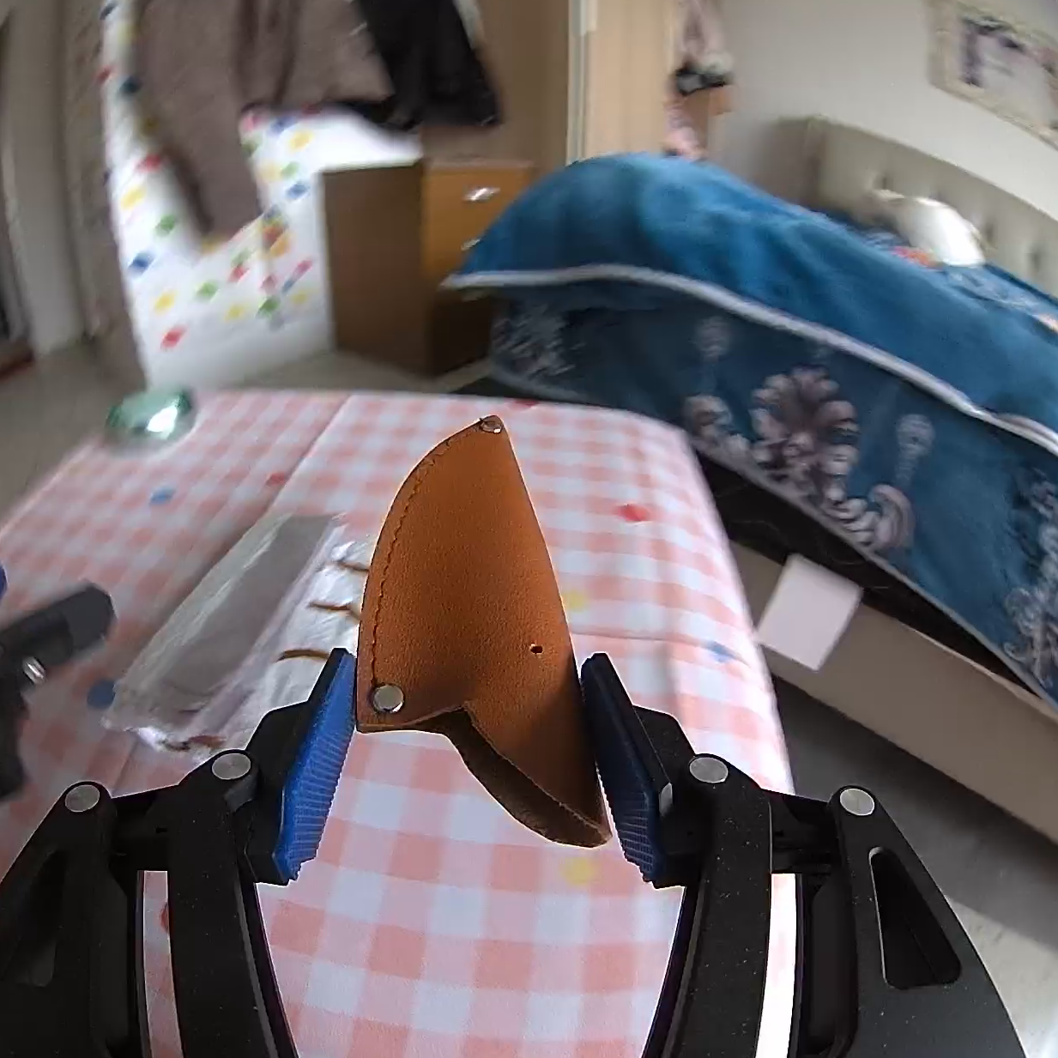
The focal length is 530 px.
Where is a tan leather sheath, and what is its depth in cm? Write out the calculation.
Pixel: (464, 626)
Edge pixels: (358, 667), (567, 626)
Apparent size = sqrt((567 - 358)**2 + (667 - 626)**2) = 213 px
Real size ~ 4.6 cm
Depth = focal length * real size / apparent size = 530 * 4.6 / 213 = 11.4 cm
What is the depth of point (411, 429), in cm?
32.2
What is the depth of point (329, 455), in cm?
29.9
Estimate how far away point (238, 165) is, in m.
0.906
